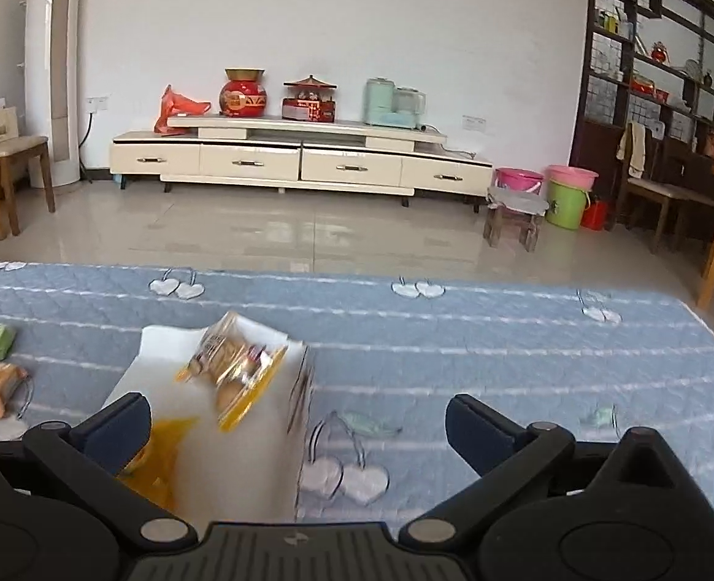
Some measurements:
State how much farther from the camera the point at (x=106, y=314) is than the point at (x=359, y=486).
approx. 137 mm
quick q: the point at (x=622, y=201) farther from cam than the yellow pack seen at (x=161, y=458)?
yes
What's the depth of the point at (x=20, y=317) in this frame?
approx. 377 mm
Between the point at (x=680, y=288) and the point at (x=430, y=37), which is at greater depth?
the point at (x=430, y=37)
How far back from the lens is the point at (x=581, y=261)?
approx. 2019 mm
